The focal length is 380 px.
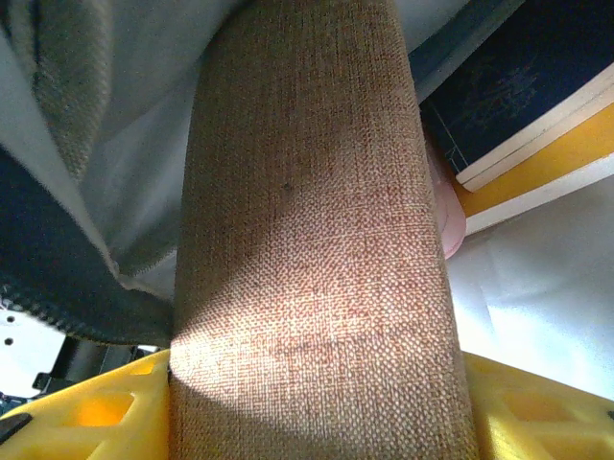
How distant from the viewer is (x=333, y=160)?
72 millimetres

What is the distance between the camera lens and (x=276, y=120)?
0.257ft

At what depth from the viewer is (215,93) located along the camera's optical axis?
3.46 inches

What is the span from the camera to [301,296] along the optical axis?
0.222 feet

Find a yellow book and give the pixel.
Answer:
[552, 153]

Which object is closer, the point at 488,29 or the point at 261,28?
the point at 261,28

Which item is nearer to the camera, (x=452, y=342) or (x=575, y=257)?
(x=452, y=342)

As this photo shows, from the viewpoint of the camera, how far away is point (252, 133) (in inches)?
3.13

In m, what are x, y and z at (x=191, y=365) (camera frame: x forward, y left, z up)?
(0.073, 0.022, -0.025)

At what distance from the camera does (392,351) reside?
0.06 m

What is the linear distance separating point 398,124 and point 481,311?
200mm

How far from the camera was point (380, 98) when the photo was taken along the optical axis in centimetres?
7.4

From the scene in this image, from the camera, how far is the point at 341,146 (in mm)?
73

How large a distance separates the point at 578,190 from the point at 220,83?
23.0cm

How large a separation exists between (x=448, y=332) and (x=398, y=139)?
1.41 inches

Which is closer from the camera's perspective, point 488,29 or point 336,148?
point 336,148

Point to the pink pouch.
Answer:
(449,216)

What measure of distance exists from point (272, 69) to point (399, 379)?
0.221 feet

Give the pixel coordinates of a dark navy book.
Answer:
(517, 87)

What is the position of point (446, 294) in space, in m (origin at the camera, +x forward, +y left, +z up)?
(0.065, -0.024, -0.010)
